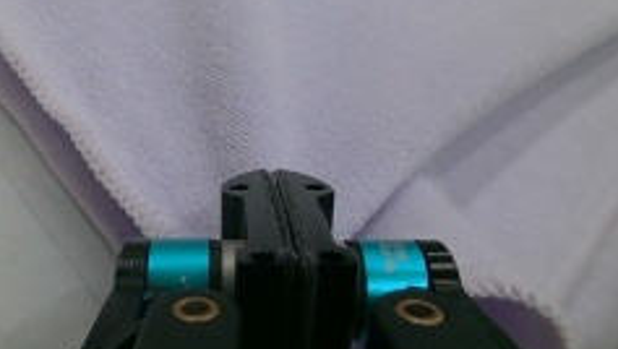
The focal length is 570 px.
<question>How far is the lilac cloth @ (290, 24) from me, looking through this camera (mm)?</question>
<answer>That's 187 millimetres.</answer>
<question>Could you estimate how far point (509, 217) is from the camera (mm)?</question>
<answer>187 millimetres or so.</answer>
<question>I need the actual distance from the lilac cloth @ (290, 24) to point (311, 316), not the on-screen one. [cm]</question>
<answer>roughly 12.9 centimetres</answer>
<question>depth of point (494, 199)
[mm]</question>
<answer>I'd say 189 millimetres.</answer>
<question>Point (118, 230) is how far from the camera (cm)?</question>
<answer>Maybe 11.2 centimetres.</answer>
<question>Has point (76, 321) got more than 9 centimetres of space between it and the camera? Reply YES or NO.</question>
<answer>YES.</answer>
